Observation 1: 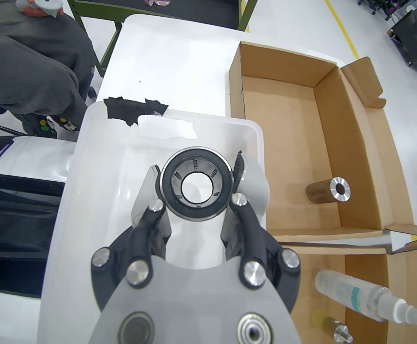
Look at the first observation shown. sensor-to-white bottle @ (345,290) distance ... 18.0 centimeters
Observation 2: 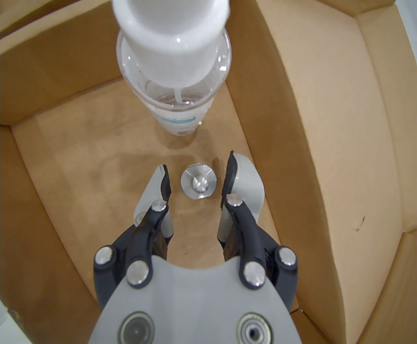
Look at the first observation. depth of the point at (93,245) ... 20.6 centimeters
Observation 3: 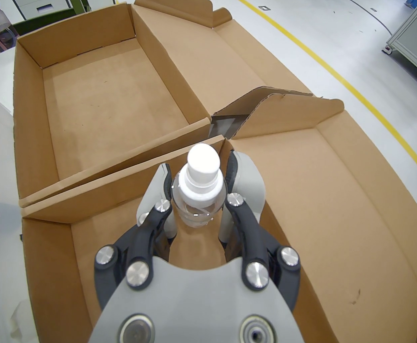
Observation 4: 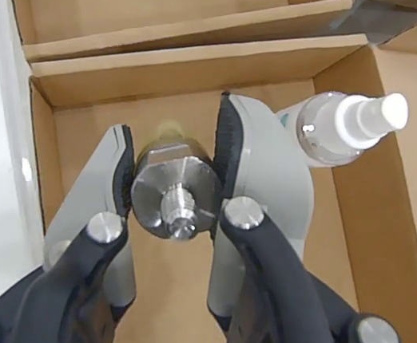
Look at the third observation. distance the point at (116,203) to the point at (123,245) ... 14.4 centimeters
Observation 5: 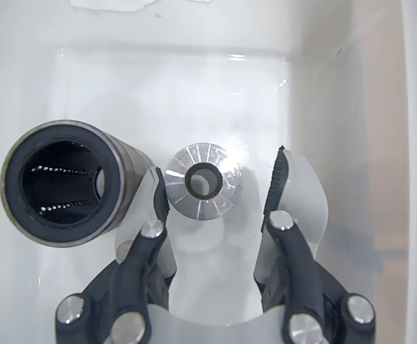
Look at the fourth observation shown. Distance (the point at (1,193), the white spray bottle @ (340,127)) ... 21.7 centimeters
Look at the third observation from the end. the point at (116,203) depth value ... 19.8 centimeters
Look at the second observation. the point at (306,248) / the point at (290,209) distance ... 3.6 centimeters
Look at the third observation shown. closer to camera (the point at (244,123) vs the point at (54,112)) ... the point at (244,123)
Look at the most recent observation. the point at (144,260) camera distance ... 7.9 centimeters
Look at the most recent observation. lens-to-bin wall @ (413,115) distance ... 7.1 centimeters
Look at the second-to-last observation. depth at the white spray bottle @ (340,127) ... 18.0 centimeters
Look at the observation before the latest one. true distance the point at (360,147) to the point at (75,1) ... 21.8 centimeters
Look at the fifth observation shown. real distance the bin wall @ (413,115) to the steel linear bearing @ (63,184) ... 15.4 centimeters
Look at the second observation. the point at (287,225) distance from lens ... 14.0 centimeters
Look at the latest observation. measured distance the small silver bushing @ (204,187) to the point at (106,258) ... 9.8 centimeters
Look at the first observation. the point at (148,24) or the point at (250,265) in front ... the point at (250,265)
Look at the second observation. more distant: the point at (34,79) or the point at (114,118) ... the point at (114,118)
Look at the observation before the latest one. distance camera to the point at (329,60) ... 26.2 centimeters
